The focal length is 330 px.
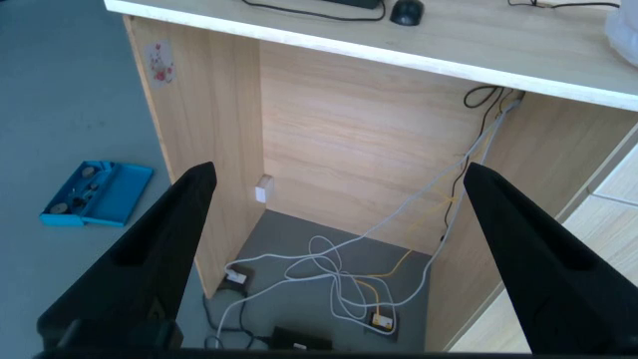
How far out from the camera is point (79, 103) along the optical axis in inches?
70.16

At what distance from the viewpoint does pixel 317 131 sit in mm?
1128

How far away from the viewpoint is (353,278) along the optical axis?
1.26 m

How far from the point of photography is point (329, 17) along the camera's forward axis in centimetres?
52.2

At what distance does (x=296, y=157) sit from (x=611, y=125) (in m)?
0.90

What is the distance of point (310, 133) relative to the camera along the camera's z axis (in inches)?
44.91

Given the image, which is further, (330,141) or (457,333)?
(330,141)

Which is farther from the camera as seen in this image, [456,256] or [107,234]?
[107,234]

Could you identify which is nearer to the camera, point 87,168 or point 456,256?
point 456,256

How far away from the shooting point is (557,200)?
0.58 metres

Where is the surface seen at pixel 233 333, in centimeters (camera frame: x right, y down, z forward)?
(-29.8, 48.4, 109.6)

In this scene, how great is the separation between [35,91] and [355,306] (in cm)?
209.4

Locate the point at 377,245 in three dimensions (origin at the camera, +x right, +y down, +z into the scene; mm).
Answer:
(222, 240, 1366)

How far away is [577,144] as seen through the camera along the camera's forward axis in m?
0.56

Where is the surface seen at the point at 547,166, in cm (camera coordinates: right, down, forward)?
(43.2, -4.2, 64.0)

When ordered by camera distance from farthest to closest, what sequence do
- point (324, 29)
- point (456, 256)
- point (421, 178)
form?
1. point (421, 178)
2. point (456, 256)
3. point (324, 29)

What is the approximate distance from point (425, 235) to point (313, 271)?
0.46 meters

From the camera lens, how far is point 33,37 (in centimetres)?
221.6

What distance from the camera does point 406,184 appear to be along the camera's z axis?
1175 mm

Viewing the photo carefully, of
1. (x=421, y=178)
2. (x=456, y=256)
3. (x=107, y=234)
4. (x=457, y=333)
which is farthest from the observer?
(x=107, y=234)

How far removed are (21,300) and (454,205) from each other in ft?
4.87

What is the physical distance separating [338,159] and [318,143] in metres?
0.09

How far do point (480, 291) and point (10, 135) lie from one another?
2151 mm
